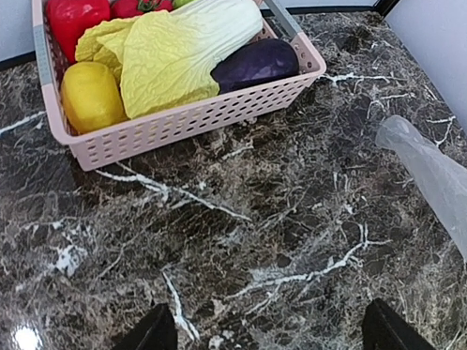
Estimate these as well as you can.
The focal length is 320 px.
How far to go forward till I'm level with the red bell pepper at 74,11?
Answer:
about 23.3 cm
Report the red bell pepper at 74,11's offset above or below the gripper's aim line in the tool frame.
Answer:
up by 10.5 cm
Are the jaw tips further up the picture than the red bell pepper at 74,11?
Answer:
no
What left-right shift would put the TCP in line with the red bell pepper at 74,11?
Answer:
left by 19.3 cm
